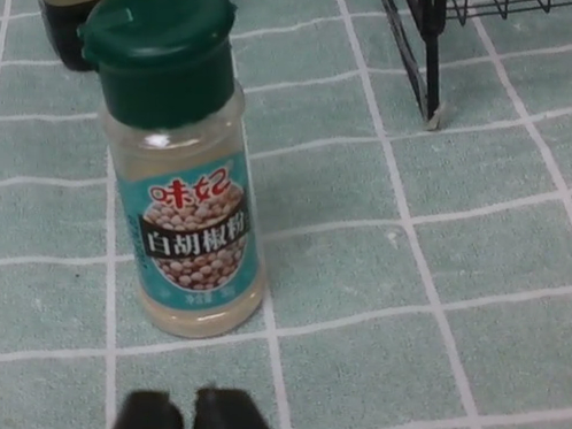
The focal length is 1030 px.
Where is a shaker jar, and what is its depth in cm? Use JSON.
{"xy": [182, 161], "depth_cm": 26.7}
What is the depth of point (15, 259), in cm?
34.4
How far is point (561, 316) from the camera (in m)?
0.295
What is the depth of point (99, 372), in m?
0.303
